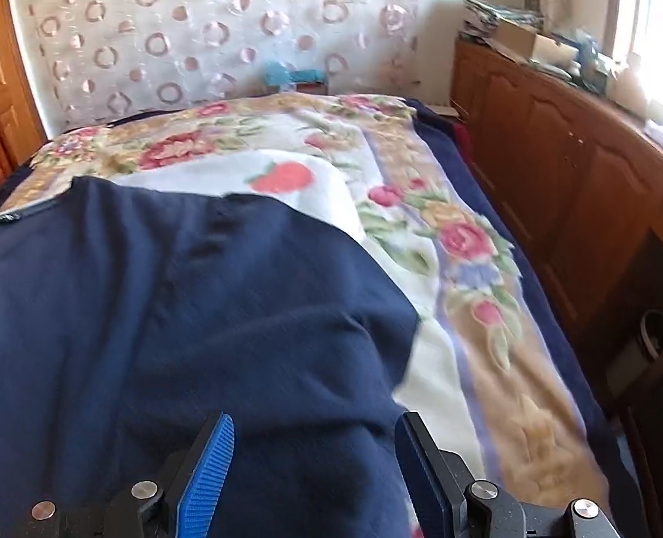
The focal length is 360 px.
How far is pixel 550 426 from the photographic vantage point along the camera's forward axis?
35.8 cm

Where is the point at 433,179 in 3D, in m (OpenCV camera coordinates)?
(0.230, -0.209, 0.791)

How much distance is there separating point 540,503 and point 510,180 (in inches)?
52.38

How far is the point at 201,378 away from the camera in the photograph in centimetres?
13.6

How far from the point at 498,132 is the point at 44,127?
2530 mm

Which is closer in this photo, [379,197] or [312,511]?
[312,511]

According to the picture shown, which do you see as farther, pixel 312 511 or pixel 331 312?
pixel 331 312

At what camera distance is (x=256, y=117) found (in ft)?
3.531

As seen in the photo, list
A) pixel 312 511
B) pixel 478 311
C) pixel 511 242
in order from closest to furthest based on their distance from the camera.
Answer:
pixel 312 511, pixel 478 311, pixel 511 242

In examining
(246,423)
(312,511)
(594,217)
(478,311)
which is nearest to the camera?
(312,511)

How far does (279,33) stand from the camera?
1.575m

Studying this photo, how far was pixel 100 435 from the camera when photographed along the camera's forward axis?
0.116 meters

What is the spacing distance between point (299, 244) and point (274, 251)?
1.4 centimetres

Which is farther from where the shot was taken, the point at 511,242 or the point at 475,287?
the point at 511,242

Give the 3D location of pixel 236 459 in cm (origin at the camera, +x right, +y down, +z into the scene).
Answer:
(-3.4, 6.7, 11.4)

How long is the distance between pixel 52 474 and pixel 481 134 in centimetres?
182.1

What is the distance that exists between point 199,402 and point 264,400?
2.6 cm

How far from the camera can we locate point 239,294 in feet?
0.554

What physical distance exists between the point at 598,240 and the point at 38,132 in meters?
2.802

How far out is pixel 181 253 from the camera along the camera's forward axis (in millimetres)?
192

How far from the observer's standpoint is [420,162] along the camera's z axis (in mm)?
844

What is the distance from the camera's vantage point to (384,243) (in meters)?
0.608

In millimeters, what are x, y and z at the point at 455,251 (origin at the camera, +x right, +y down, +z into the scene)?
(212, -34, 604)
